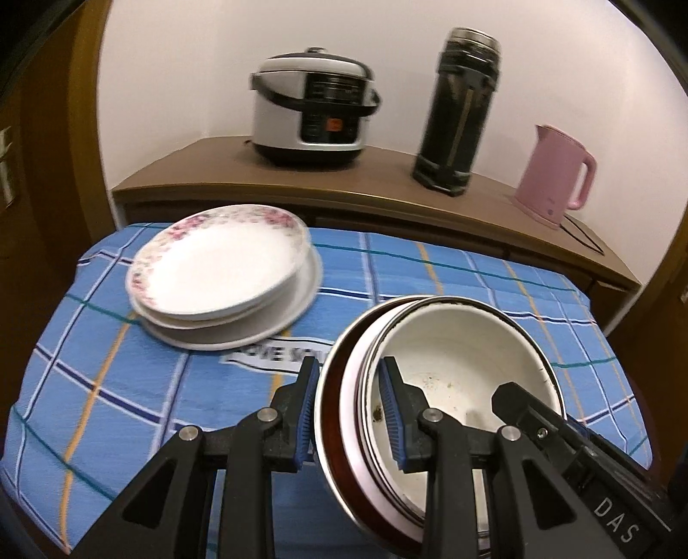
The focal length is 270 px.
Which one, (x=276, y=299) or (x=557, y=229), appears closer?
(x=276, y=299)

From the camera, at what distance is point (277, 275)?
0.24 meters

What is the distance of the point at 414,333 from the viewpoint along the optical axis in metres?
0.12

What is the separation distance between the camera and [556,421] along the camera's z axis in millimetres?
72

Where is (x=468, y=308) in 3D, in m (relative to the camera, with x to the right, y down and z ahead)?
(0.061, 0.006, 0.124)

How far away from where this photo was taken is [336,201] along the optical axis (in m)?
0.35

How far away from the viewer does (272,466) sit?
0.07 m

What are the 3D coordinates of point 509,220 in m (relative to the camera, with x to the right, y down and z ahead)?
(0.306, -0.142, 0.414)

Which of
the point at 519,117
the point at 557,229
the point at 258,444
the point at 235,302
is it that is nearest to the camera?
the point at 258,444

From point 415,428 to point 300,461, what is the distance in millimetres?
37

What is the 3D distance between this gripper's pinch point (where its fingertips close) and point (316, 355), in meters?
0.08

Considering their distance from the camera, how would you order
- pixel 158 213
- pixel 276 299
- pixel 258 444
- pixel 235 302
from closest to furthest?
pixel 258 444 → pixel 235 302 → pixel 276 299 → pixel 158 213

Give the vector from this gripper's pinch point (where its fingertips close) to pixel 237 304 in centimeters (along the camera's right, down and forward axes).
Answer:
(-7.4, -2.9, 3.9)

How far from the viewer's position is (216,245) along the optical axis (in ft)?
0.90

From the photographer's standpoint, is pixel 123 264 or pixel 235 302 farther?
pixel 123 264

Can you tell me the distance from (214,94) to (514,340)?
33.00 inches

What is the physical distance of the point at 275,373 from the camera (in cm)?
19.0

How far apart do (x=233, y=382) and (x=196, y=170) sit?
376 millimetres

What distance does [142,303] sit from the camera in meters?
0.17

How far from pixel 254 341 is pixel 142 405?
0.11 meters

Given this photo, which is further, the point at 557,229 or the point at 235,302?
the point at 557,229

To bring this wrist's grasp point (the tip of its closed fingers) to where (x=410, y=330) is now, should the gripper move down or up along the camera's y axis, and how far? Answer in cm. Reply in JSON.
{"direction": "up", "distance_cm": 1.9}

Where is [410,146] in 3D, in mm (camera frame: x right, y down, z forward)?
(179, -421, 647)

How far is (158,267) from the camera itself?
0.22m

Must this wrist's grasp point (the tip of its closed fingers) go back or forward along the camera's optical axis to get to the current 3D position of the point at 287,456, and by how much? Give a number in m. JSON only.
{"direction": "back", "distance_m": 0.065}

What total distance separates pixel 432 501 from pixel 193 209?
17.35 inches

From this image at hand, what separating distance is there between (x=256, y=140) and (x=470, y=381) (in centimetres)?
45.5
